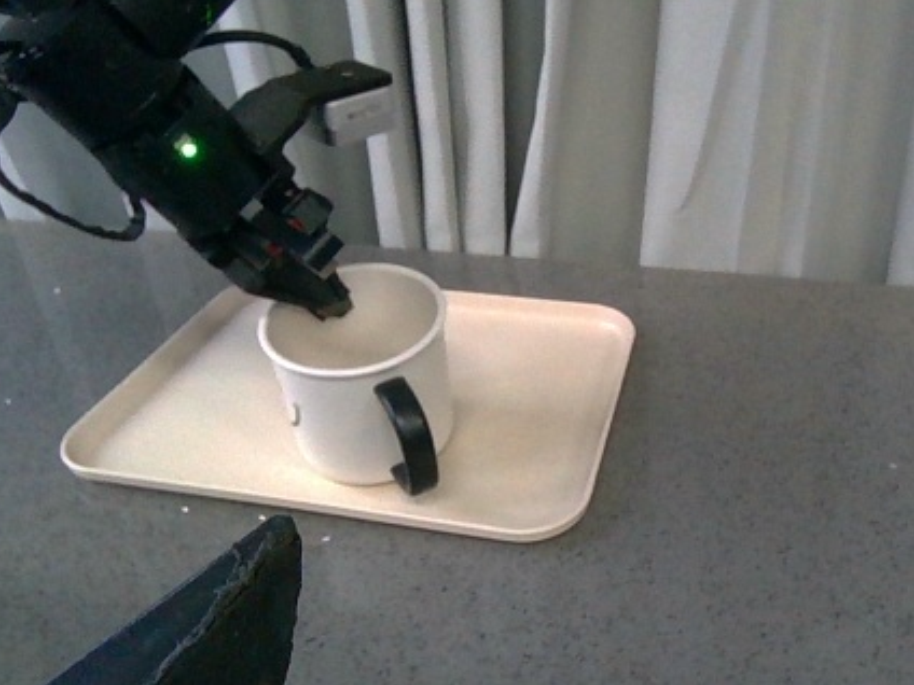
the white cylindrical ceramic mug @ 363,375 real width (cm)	8.5
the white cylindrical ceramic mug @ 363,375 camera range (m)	0.421
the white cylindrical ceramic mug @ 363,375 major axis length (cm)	12.1
